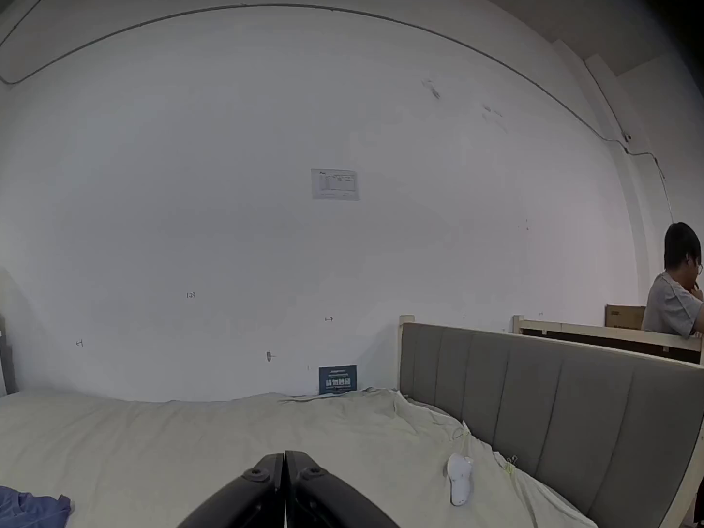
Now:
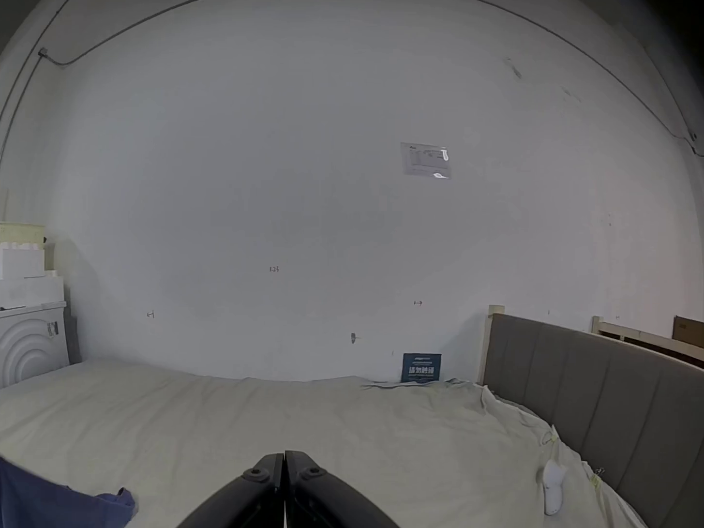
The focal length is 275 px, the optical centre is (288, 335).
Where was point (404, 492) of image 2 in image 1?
hidden
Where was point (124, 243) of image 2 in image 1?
[54, 272]
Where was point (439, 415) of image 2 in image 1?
[349, 422]
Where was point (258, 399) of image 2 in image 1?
[178, 419]
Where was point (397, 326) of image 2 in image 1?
[310, 342]
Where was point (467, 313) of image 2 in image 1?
[379, 325]
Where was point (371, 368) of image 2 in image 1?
[289, 384]
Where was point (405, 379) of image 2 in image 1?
[323, 391]
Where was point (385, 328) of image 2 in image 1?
[298, 345]
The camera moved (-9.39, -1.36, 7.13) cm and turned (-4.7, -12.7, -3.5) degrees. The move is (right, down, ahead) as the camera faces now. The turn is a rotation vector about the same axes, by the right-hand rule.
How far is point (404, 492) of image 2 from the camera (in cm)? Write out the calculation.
Match in image 1: hidden, so can't triangulate
Depth ~ 44.2 cm
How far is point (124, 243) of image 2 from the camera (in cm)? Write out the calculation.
Match in image 1: (54, 272)
Lens distortion: too large to triangulate
Depth ~ 125.3 cm
